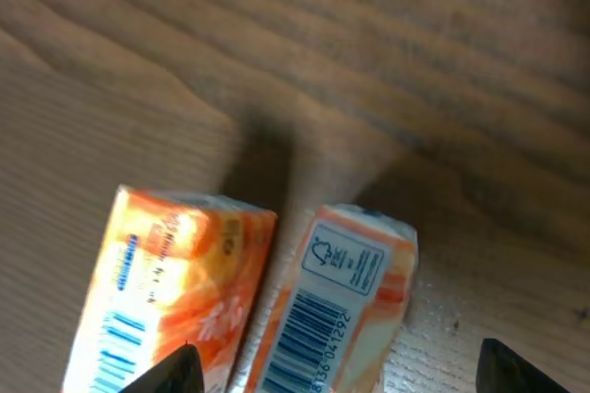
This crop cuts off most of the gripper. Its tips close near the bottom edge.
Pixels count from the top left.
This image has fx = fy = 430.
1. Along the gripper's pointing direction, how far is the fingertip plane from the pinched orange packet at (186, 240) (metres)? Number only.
0.019
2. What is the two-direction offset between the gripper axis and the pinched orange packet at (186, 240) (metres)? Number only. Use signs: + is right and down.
-0.035, -0.025
